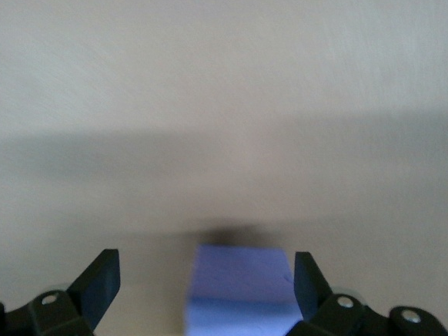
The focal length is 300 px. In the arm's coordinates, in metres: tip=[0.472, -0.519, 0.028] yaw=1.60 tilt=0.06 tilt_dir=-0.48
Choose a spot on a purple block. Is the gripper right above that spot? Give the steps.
Purple block: pixel (239, 286)
Where the gripper would land: (212, 238)
Gap right in the picture ≈ 0.018 m
Gap up in the picture ≈ -0.009 m
Picture right, in the arm's axes = (cos(yaw), sin(yaw)) = (cos(1.60), sin(1.60)) = (-0.029, 1.000)
Picture up, in the arm's axes = (-sin(yaw), cos(yaw)) = (-1.000, -0.029)
Move = gap right * picture right + gap up * picture up = 0.018 * (-0.029, 1.000) + (-0.009) * (-1.000, -0.029) = (0.008, 0.018) m
Goal = tip + move = (0.472, -0.519) + (0.008, 0.018) = (0.480, -0.501) m
Length of the move = sqrt(0.008^2 + 0.018^2) = 0.01970 m
Lined up (within 0.02 m)? 0.01970 < 0.02, so yes
